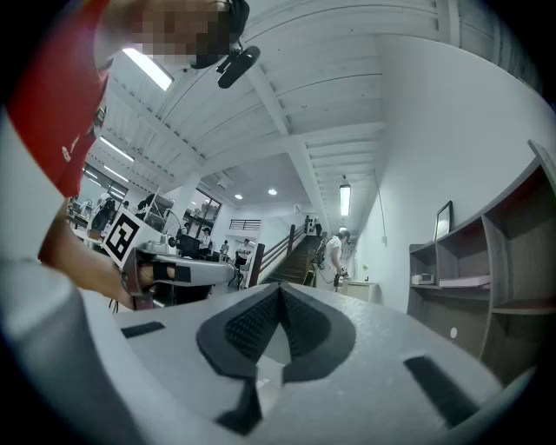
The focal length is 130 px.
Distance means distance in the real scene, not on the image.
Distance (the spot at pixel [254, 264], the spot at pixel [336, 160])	10.1 ft.
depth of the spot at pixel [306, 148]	6.3 ft.
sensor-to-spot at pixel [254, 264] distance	11.0 ft.
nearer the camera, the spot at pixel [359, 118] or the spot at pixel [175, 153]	The spot at pixel [359, 118].
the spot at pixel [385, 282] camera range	4.4 ft.
